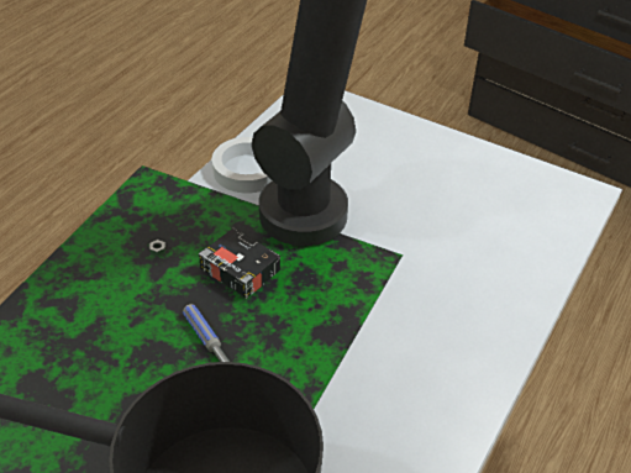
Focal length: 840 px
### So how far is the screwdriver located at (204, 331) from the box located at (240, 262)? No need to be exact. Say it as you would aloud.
One hundred fourteen millimetres

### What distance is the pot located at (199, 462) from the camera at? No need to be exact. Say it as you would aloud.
Nine hundred nine millimetres

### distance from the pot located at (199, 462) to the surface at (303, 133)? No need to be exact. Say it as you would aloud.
Four hundred nine millimetres

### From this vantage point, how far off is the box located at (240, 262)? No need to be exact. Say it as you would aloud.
One thousand ninety-two millimetres

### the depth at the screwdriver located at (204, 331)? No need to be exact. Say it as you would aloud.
One thousand twenty-three millimetres

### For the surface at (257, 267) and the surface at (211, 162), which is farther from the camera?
The surface at (211, 162)

